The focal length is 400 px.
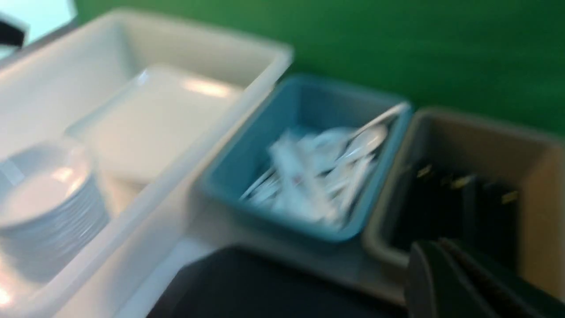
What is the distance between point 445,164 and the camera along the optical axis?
0.681m

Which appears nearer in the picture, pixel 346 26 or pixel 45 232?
pixel 45 232

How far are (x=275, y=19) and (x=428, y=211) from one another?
1.315ft

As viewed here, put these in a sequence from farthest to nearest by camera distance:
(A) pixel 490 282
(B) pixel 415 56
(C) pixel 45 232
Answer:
(B) pixel 415 56, (C) pixel 45 232, (A) pixel 490 282

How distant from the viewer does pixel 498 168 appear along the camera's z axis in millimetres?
649

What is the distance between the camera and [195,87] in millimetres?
713

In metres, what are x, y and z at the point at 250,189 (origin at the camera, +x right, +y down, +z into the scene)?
(-0.064, 0.037, 0.634)

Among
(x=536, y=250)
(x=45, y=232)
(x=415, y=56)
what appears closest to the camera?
(x=45, y=232)

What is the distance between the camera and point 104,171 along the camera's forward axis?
58.5cm

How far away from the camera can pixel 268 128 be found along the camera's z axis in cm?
66.2

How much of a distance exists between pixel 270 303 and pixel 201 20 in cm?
52.4

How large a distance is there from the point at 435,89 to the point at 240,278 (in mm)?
415

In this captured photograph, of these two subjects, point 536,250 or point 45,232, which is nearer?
point 45,232

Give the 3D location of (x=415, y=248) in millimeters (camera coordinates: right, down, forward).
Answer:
(32, 21, 104)

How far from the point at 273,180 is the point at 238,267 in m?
0.150

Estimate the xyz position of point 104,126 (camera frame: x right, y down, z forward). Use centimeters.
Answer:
(-30.8, -6.7, 66.7)

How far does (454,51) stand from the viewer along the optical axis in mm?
587

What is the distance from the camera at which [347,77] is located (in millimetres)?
692

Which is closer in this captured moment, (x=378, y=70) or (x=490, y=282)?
(x=490, y=282)

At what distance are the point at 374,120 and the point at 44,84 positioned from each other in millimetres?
569

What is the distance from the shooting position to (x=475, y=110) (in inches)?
24.96

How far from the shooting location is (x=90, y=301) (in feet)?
1.424

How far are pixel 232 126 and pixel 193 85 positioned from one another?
19.0 centimetres
